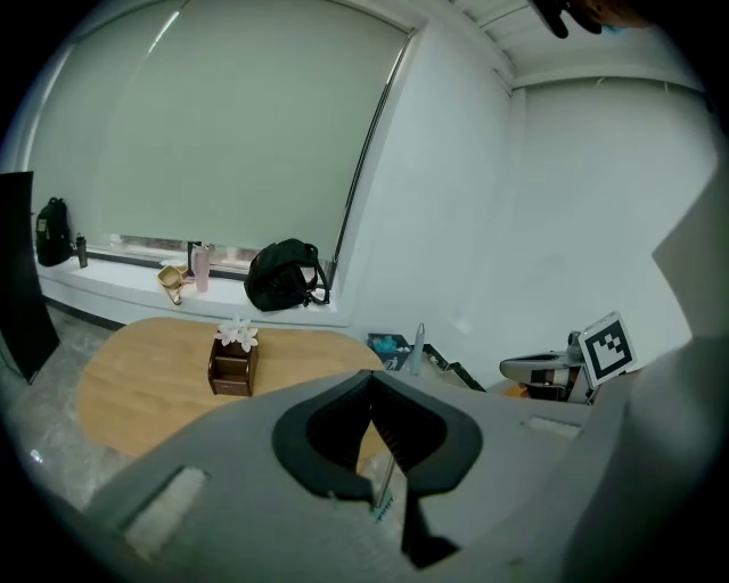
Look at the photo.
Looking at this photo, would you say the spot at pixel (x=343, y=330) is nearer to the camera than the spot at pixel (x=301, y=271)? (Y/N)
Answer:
N
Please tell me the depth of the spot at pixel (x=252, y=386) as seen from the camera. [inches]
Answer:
14.1 in
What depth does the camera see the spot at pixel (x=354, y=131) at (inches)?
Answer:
32.1 in
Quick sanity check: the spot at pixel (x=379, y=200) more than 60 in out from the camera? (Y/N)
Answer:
N
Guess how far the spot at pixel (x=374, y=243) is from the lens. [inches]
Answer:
35.7 in
